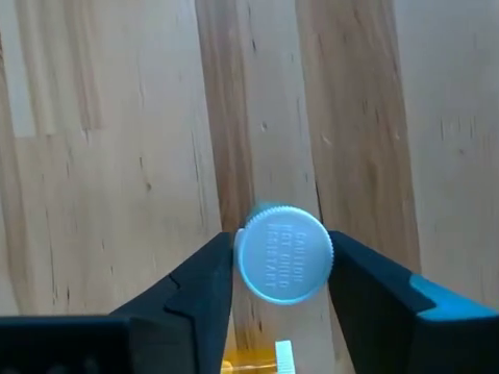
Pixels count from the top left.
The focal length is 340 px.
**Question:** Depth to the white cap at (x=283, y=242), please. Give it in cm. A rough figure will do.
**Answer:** 9

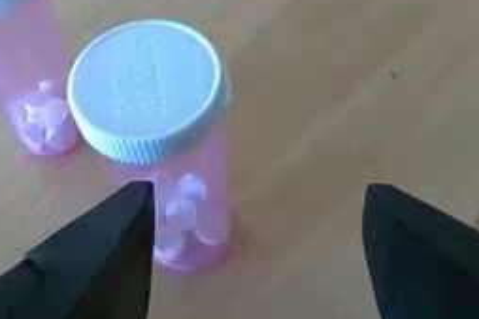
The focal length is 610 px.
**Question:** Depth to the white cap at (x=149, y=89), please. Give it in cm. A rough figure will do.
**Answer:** 10

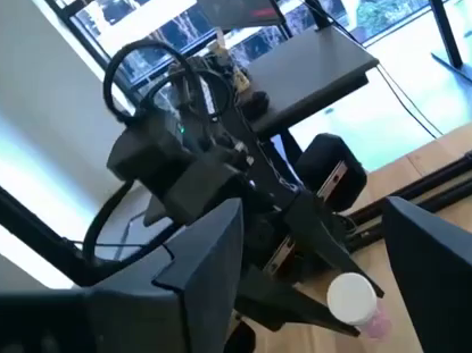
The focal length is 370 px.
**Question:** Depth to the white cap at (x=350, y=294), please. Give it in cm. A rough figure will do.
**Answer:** 20

